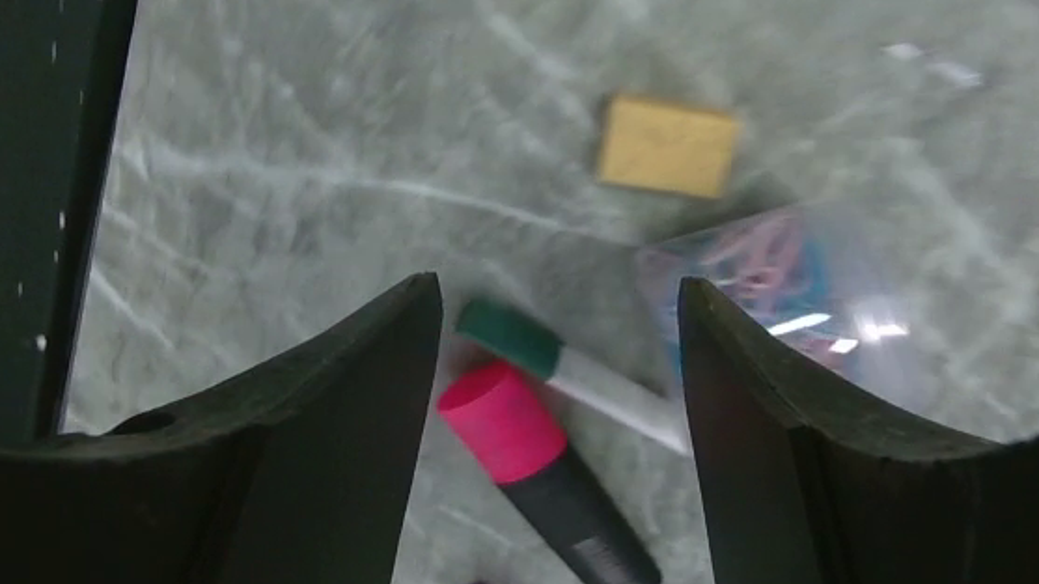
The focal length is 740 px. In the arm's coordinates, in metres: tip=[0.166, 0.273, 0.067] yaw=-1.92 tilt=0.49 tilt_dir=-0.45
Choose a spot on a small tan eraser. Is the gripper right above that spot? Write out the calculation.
Small tan eraser: pixel (668, 148)
Where the gripper would land: (553, 189)
Offset right in the image ≈ 0.030 m
Offset up in the image ≈ 0.015 m
Image right, in the arm's axes = (cos(yaw), sin(yaw)) = (cos(-1.92), sin(-1.92)) = (-0.342, -0.940)
Image up, in the arm's axes = (-sin(yaw), cos(yaw)) = (0.940, -0.342)
Move = offset right × image right + offset up × image up = 0.030 × (-0.342, -0.940) + 0.015 × (0.940, -0.342) = (0.004, -0.033) m
Target = tip + move = (0.166, 0.273) + (0.004, -0.033) = (0.170, 0.240) m
Length of the move = √(0.004² + (-0.033)²) = 0.033 m
Lined up (within 0.02 m)? 0.033 ≥ 0.02, so no
